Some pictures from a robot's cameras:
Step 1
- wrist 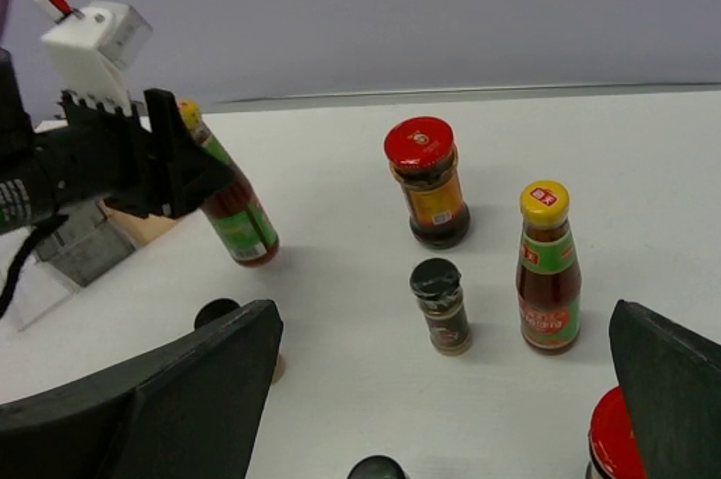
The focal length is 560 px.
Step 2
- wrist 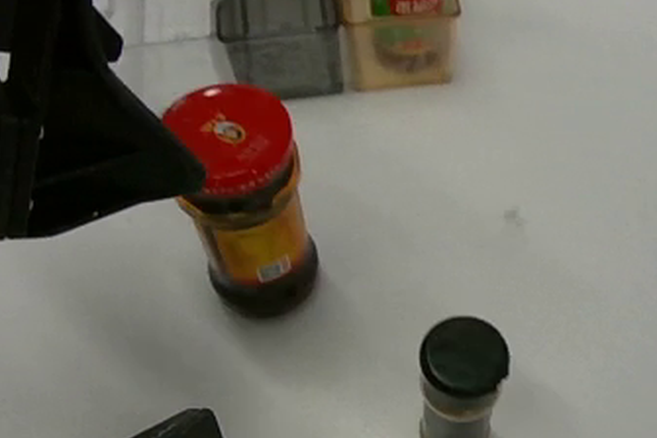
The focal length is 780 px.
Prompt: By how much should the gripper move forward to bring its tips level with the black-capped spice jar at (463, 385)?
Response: 11.9cm

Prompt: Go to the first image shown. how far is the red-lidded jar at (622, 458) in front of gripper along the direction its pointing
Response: 2.6cm

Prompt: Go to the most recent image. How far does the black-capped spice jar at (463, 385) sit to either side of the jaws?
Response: right 0.7cm

